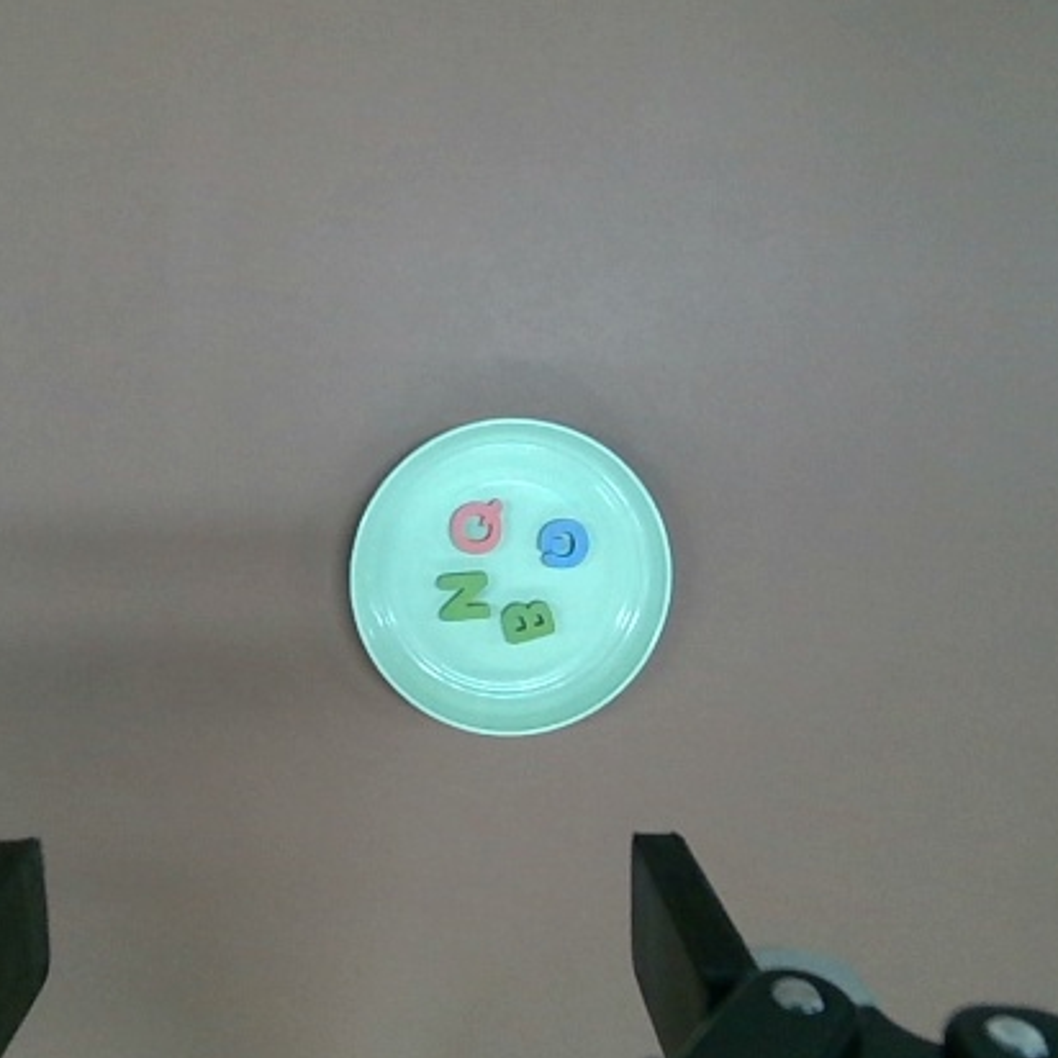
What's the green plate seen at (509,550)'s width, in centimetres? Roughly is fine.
20 cm

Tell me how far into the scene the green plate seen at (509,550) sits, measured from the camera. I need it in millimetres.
631 mm

